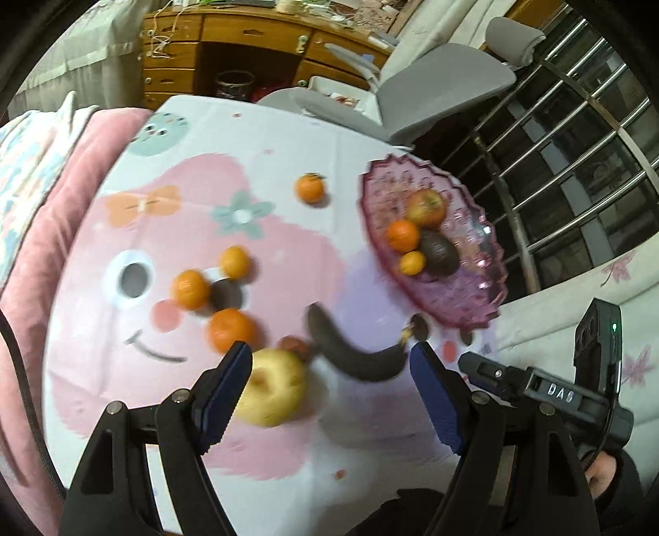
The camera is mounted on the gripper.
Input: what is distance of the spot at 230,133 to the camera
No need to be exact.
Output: 13 in
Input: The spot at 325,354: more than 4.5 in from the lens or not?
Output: yes
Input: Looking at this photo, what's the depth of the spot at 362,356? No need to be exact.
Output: 10 in
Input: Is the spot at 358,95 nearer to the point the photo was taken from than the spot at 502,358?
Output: no
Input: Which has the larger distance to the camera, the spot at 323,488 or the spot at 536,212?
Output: the spot at 536,212
